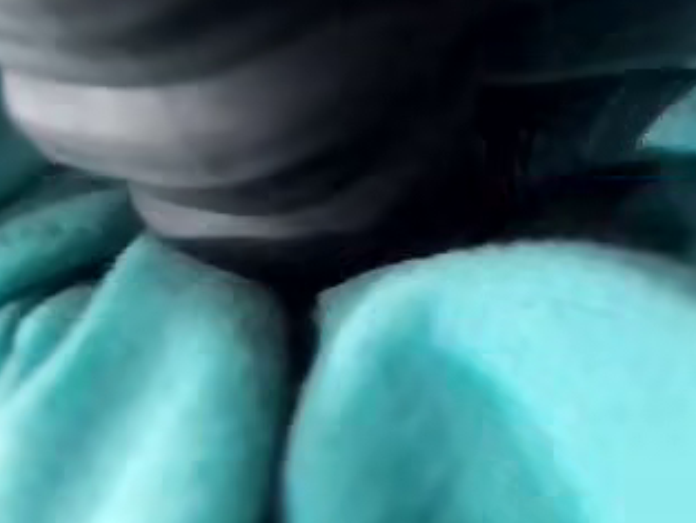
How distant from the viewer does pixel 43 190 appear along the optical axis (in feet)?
0.249

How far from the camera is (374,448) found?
0.162 feet

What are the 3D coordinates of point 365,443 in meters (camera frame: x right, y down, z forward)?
(0.001, 0.013, 0.050)

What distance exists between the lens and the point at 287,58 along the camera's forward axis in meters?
0.053

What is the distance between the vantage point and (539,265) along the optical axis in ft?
0.170

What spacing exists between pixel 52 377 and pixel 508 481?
0.037m

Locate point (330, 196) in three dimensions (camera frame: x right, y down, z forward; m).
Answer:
(-0.001, -0.006, 0.063)

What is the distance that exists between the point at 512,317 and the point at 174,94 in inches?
1.21

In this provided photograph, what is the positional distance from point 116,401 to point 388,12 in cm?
3.8

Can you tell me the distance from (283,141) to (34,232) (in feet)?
0.093

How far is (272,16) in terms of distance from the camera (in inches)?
2.00

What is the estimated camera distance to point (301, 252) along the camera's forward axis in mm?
65

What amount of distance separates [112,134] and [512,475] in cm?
4.1

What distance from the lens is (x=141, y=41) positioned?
51 mm

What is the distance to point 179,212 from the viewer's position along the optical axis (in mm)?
65

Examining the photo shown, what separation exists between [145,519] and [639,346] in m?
0.037

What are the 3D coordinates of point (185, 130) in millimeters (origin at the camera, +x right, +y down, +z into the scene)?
(-12, -10, 56)

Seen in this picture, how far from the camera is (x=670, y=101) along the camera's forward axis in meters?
0.074
